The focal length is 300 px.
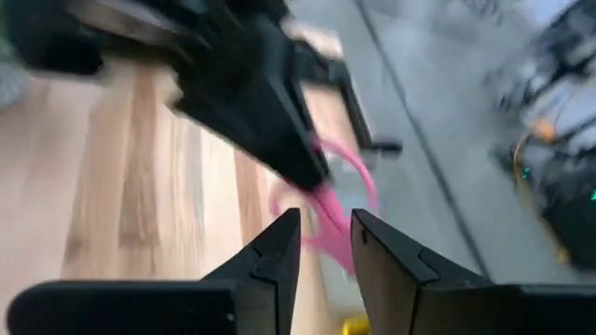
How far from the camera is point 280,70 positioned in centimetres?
14.8

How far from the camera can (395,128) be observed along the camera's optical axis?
2.111 m

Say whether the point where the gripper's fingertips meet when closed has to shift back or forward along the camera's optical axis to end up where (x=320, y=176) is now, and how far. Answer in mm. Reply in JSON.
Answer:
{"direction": "forward", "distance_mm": 35}

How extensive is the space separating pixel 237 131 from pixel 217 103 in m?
0.016

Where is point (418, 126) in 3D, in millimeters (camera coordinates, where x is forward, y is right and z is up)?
(2253, 896, 318)

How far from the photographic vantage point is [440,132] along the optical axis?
233.5 centimetres

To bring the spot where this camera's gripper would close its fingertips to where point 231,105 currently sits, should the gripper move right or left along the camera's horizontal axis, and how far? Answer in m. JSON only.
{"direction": "left", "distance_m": 0.041}

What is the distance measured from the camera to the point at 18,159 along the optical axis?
1.014 ft

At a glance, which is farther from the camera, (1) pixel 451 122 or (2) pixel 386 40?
(2) pixel 386 40

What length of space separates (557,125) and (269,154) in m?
3.542

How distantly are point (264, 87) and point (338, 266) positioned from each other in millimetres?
261

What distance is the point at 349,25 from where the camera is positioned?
259.8 cm

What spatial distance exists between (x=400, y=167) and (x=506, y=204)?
2277 mm

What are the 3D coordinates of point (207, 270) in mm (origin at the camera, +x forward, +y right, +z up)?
(330, -100, -112)

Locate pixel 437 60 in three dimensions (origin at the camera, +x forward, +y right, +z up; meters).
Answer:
(2.971, 1.371, 1.066)

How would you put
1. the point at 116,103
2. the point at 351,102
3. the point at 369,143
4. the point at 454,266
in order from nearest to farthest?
the point at 454,266
the point at 116,103
the point at 369,143
the point at 351,102

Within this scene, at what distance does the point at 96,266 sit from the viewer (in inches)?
11.42

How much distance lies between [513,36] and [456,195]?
317.5cm

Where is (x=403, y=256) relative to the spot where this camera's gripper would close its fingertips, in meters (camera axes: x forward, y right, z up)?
(-0.040, 0.013, -0.002)

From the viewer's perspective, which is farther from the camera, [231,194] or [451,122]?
[451,122]

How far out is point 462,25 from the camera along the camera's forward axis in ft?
12.243

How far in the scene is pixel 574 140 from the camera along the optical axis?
8.524 feet

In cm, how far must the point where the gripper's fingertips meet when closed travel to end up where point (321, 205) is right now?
4.4

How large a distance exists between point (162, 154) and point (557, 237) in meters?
2.919

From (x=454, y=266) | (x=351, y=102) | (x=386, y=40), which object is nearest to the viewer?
(x=454, y=266)

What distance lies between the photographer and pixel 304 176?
144 millimetres

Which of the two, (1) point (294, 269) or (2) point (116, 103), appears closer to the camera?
(1) point (294, 269)
